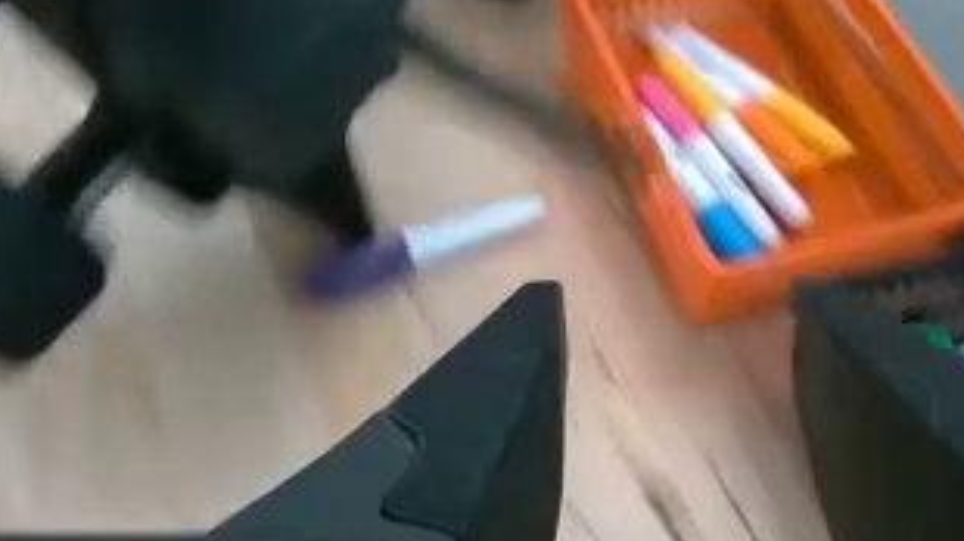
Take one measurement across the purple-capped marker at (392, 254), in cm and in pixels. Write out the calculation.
True span ~ 8.6 cm
Edge pixels: (303, 289), (539, 199)
Apparent span = sqrt((539 - 303)**2 + (289 - 199)**2) = 253 px
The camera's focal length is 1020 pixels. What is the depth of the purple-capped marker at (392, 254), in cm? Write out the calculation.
Distance from the camera = focal length * true span / apparent span = 1020 * 8.6 / 253 = 34.7 cm
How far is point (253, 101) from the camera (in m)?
0.225
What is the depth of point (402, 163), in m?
0.366
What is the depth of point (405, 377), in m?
0.315
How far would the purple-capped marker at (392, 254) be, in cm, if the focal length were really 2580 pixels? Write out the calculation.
Distance from the camera = focal length * true span / apparent span = 2580 * 8.6 / 253 = 87.7 cm
